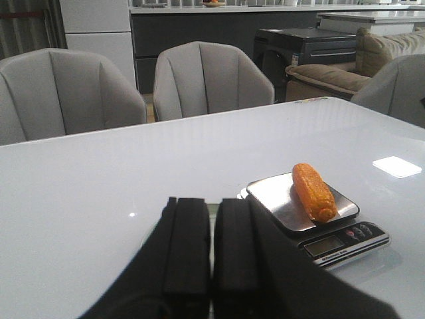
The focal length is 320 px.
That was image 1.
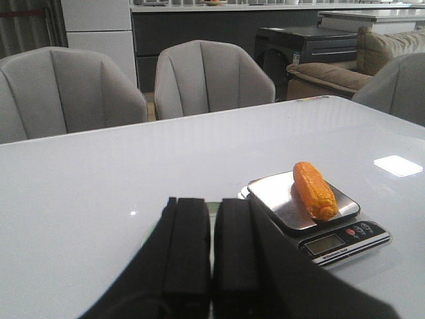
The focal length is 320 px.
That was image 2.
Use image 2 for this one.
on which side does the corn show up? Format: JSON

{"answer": "right"}

